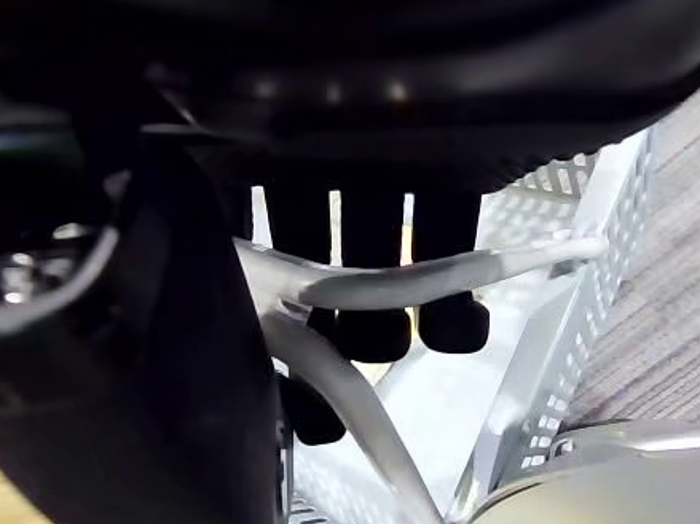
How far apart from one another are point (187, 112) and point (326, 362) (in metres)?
0.059

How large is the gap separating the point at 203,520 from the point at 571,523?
13.0cm

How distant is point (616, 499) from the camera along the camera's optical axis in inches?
6.12

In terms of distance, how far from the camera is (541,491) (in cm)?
15.3

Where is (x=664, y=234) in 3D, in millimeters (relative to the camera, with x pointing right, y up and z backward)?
(396, 34, -581)

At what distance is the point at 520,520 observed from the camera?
0.146 metres

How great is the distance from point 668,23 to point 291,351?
80mm

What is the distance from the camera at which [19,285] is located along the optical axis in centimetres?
4.5

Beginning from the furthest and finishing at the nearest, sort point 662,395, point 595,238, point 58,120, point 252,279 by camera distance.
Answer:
point 662,395 → point 595,238 → point 252,279 → point 58,120

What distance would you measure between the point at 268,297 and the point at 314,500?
0.867 feet

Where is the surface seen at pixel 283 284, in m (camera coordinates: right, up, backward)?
(-0.014, -0.005, -0.100)

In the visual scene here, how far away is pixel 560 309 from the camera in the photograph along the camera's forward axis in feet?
0.642

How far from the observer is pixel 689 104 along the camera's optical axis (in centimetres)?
59.1

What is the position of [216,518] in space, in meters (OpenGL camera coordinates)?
(-0.017, -0.033, -0.063)

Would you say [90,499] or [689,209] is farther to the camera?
[689,209]

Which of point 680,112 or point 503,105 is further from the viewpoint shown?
point 680,112

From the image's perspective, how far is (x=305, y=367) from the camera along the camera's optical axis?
98 mm

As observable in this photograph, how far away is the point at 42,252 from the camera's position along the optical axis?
0.046 meters

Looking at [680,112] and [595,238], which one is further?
[680,112]

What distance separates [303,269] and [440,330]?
4.8cm

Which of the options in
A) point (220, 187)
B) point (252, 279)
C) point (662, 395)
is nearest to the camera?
point (220, 187)

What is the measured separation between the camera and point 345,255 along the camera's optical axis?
11.2 cm
